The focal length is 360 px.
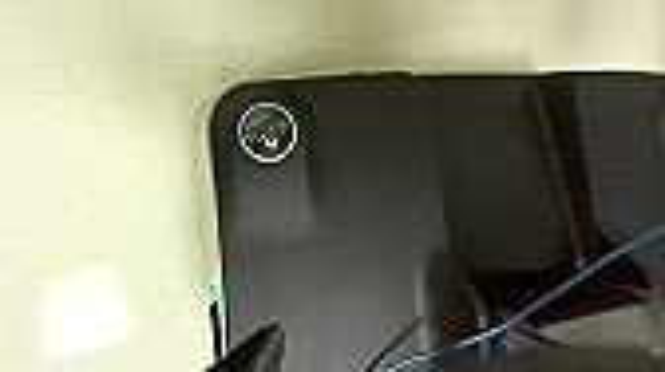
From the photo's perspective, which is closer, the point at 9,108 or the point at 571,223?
the point at 571,223

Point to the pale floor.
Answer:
(89,318)

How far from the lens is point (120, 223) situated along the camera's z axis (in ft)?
1.87

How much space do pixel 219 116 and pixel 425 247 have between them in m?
0.23

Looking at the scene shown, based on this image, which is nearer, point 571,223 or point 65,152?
point 571,223

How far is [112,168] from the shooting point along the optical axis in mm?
568

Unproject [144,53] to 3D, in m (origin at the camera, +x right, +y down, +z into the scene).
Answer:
(-0.301, -0.213, 0.576)

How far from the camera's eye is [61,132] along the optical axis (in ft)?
1.81

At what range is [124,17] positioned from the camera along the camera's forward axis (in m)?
0.57

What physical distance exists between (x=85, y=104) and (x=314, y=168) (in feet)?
1.44

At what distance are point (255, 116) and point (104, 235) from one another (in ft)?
1.31

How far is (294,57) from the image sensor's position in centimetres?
62.9

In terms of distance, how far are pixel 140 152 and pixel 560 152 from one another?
0.60m

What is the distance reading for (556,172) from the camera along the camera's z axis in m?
0.45

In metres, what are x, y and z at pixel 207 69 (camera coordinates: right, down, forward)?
(-0.207, -0.195, 0.597)

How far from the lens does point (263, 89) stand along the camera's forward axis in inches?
13.22

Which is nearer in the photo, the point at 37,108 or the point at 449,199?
the point at 449,199

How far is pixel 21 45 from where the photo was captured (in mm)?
541
